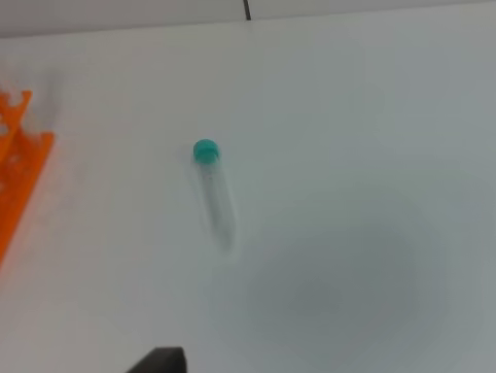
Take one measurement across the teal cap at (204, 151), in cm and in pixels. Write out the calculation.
Actual span ≈ 2.2 cm
Edges: (193, 151), (219, 151)
Span in pixels = 219 − 193 = 26 px
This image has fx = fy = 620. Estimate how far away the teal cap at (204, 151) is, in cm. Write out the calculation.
Depth = focal length × actual span / span in pixels = 620 × 2.2 / 26 = 52.5 cm
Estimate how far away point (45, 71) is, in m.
0.64
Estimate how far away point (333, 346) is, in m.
0.42
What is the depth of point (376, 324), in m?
0.43
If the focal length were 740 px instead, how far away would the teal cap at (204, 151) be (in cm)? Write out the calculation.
Depth = focal length × actual span / span in pixels = 740 × 2.2 / 26 = 62.6 cm
